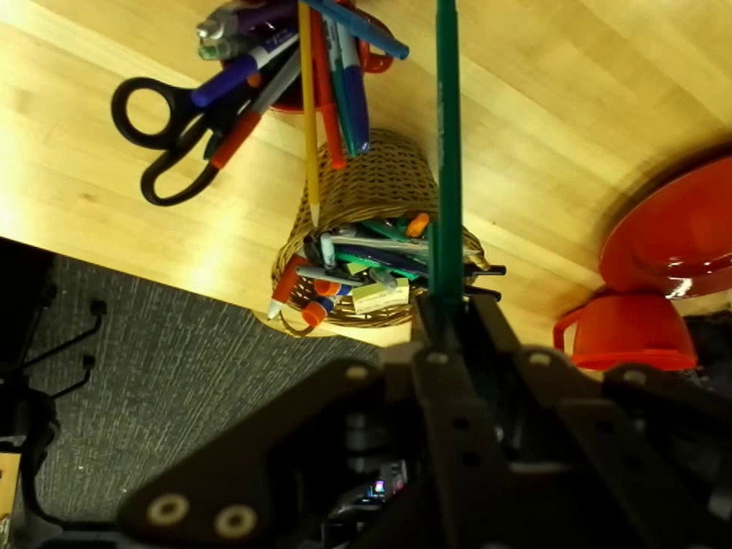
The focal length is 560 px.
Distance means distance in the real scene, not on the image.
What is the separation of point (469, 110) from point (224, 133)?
24.0cm

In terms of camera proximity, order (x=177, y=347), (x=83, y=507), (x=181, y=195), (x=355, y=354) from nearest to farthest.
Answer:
(x=181, y=195) → (x=177, y=347) → (x=355, y=354) → (x=83, y=507)

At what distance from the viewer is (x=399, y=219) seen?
1.329 feet

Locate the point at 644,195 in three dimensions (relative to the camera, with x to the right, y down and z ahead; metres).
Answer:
(0.292, -0.083, 0.591)

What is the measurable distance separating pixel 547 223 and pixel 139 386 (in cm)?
291.5

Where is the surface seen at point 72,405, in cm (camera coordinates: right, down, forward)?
(-167.4, 74.7, 317.2)

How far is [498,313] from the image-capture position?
0.508 ft

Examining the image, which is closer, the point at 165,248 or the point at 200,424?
the point at 165,248

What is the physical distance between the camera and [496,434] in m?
0.095

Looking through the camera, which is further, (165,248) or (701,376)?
(701,376)

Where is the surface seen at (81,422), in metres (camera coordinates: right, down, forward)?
(-1.738, 0.906, 3.390)

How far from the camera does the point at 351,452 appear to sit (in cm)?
12.0

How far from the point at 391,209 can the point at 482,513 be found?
33.6 cm

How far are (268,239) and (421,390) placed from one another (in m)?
0.506

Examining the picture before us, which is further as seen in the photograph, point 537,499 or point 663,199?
point 663,199

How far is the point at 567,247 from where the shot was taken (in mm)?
657

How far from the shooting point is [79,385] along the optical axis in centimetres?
276.6

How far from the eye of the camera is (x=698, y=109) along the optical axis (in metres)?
0.502

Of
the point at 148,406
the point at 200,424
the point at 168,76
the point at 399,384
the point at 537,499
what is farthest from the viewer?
the point at 200,424

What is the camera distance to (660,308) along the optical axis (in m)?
0.690

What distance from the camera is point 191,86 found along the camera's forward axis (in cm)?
43.8

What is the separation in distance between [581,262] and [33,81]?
1.950ft

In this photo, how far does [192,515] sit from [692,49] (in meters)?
0.515
